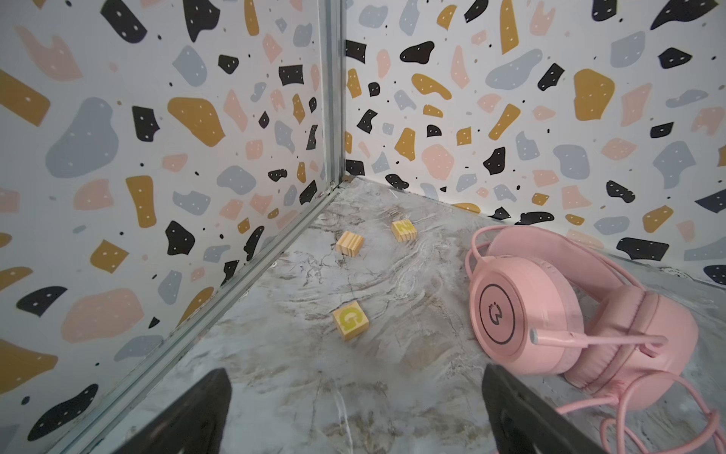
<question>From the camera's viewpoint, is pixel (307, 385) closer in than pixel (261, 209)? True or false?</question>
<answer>true</answer>
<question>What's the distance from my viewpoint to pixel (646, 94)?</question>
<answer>30.5 centimeters</answer>
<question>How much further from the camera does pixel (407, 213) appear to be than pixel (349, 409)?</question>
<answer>20.8 centimeters</answer>
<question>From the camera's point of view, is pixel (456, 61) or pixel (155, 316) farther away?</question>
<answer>pixel (456, 61)</answer>
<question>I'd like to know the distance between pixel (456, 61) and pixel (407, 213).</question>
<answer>21.8 centimeters</answer>
